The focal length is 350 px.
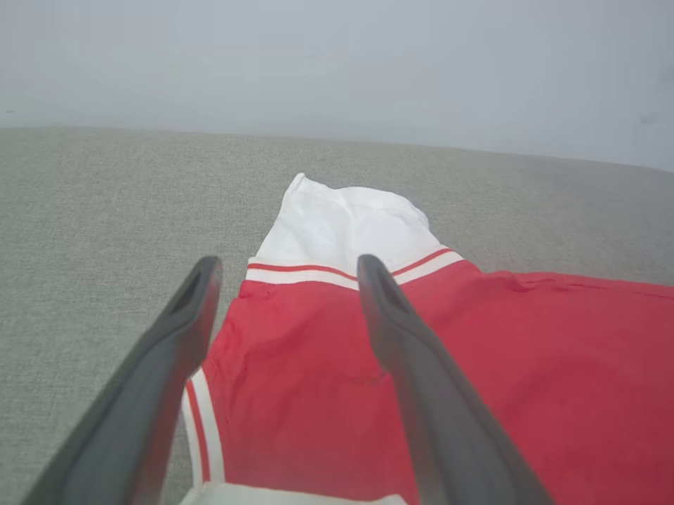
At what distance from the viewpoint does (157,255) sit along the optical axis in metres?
0.238

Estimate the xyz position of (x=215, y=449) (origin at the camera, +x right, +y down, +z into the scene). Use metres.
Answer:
(-0.061, 0.100, 0.169)

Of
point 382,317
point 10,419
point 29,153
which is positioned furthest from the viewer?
point 29,153

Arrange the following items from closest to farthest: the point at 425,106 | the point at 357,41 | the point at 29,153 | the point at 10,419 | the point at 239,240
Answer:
the point at 10,419
the point at 239,240
the point at 29,153
the point at 357,41
the point at 425,106

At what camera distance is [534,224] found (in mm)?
353

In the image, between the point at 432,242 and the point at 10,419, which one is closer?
the point at 10,419

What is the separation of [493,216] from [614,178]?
0.257 m

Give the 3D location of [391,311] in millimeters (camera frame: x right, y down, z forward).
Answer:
(13, 14, 84)

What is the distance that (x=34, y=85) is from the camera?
0.431 meters

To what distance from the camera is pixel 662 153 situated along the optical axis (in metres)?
0.756

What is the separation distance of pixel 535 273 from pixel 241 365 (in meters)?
0.245

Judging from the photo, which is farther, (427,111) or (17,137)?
(427,111)

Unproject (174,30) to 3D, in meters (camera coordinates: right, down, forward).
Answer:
(-0.215, -0.296, 0.422)

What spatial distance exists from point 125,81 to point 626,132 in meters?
0.903

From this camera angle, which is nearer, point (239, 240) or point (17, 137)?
point (239, 240)

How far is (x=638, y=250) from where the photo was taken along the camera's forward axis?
36.0cm

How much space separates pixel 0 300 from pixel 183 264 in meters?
0.114

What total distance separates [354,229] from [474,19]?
41.9cm

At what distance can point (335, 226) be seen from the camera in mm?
279

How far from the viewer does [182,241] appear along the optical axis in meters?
0.250

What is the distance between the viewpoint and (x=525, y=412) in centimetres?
21.5

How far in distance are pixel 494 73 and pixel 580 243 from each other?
1.146 feet

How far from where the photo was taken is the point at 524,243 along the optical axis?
12.92 inches
